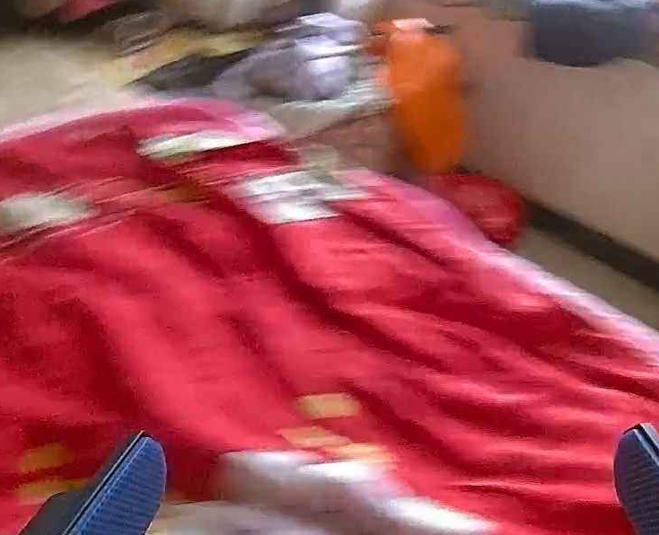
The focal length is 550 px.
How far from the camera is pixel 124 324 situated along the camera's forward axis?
1.133 ft

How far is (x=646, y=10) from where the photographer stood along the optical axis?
1197 millimetres

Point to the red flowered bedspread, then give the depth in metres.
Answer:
(168, 346), 0.339 metres

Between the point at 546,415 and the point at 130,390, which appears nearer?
the point at 130,390

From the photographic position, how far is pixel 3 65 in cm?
112.6

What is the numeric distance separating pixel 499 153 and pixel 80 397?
163.6 cm

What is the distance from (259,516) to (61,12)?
5.480 ft

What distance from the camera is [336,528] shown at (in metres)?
0.246

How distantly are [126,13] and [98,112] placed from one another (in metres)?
0.937

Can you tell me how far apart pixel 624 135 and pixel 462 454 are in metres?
1.423

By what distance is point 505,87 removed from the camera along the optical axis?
161.4 cm

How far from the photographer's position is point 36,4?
1.485 metres

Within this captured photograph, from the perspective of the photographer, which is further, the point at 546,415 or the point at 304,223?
the point at 304,223

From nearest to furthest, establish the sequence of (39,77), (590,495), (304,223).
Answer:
(590,495) < (304,223) < (39,77)

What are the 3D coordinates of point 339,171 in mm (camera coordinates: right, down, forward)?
(11, -109, 619)

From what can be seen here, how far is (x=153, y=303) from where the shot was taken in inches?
14.78

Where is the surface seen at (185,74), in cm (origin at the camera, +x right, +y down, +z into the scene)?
(-45.3, -59.7, 160.3)

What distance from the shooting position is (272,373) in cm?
33.9
